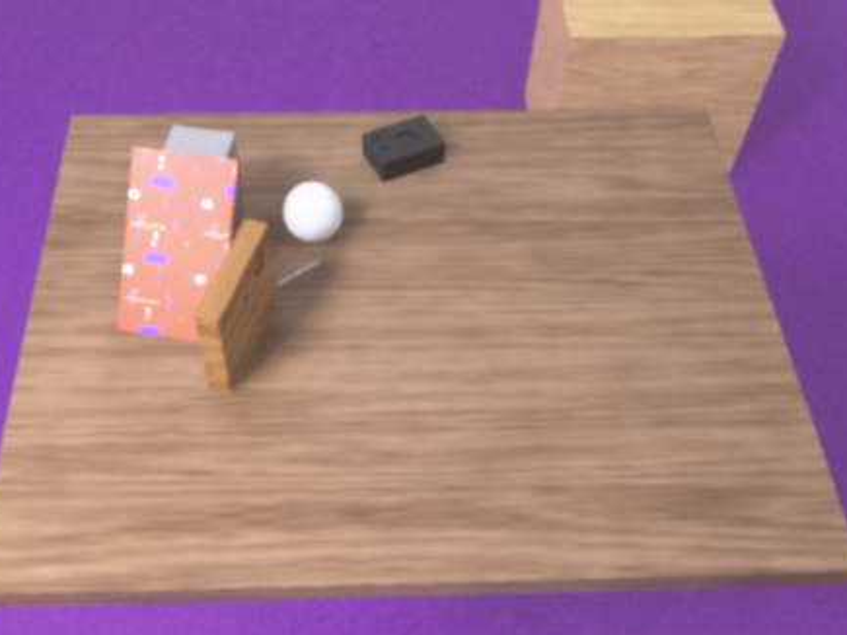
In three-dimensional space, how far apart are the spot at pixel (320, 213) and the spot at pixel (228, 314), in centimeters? 17.8cm.
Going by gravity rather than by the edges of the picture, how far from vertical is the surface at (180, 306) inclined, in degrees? 45°.
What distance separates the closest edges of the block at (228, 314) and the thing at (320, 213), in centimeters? 6.6cm.
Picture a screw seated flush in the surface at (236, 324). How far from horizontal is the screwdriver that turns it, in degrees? 0°.
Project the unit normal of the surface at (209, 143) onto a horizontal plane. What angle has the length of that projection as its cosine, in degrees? 90°.
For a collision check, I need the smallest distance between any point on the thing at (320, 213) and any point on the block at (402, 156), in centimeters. 7.1cm.
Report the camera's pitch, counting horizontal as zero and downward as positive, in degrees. 51°.
